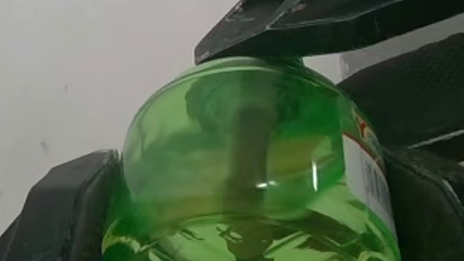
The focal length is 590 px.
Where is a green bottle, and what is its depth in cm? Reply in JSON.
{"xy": [249, 243], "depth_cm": 7.8}
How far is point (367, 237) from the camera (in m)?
0.076
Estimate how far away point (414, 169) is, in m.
0.083
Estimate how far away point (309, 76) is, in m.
0.092
